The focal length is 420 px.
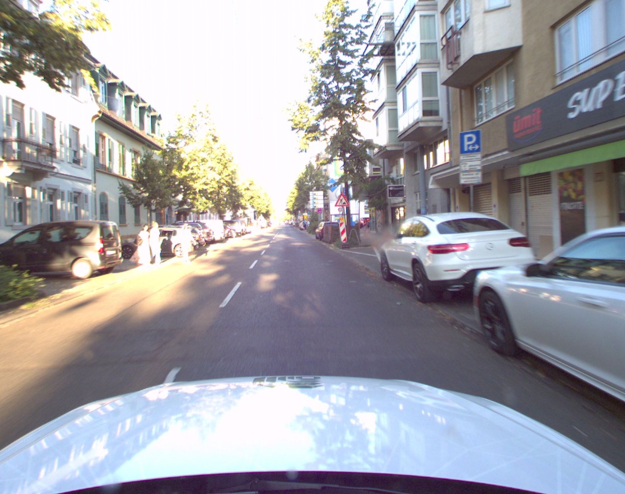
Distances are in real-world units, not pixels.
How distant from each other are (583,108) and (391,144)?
1769 centimetres

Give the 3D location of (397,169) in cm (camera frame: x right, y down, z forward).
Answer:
(566, -529, 2879)

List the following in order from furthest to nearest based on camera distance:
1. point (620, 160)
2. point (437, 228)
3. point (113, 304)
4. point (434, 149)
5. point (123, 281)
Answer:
point (434, 149) > point (123, 281) > point (620, 160) > point (113, 304) > point (437, 228)

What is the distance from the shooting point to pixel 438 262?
7.27 meters

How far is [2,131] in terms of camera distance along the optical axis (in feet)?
55.1

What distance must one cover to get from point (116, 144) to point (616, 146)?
96.4ft

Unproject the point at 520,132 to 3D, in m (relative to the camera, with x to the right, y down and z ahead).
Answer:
(5.37, -2.97, 11.17)

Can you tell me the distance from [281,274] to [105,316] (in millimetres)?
5417

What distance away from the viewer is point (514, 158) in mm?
12411

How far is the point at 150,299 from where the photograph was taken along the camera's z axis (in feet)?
28.0

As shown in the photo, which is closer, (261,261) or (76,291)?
(76,291)

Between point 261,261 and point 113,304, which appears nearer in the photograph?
point 113,304

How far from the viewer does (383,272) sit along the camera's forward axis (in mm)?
11066

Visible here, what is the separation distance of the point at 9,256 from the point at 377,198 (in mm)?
23381

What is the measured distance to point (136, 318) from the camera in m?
6.91

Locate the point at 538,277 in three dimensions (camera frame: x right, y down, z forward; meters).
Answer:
(2.16, 0.27, 4.25)

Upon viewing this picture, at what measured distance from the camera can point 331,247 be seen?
23805mm

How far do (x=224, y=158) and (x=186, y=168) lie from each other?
4.03 m

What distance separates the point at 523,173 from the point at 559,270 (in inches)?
335

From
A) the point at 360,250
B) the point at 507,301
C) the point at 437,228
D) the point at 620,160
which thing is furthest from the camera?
the point at 360,250

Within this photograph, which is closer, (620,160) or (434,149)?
(620,160)

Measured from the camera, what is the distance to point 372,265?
45.7ft

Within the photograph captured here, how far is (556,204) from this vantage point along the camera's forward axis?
39.8 feet
